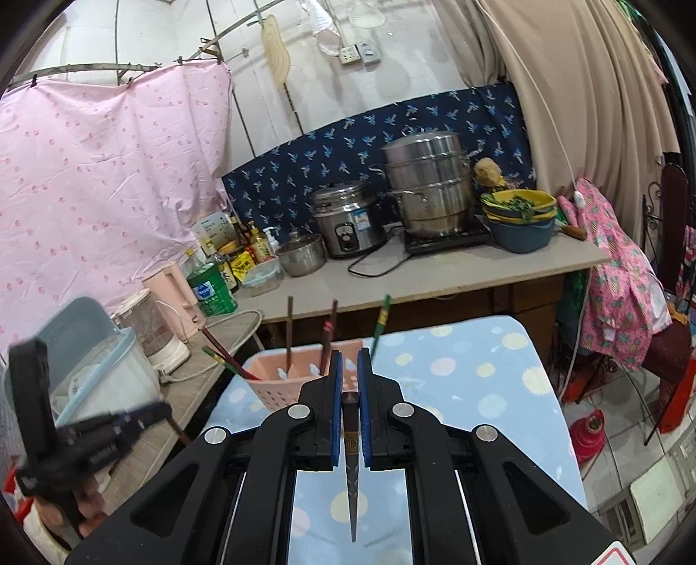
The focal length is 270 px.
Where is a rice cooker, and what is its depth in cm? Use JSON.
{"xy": [346, 214], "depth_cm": 91.3}
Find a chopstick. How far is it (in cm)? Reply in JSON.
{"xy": [288, 336], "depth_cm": 39.3}
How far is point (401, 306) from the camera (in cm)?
73.6
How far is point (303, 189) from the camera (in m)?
1.18
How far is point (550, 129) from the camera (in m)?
0.67
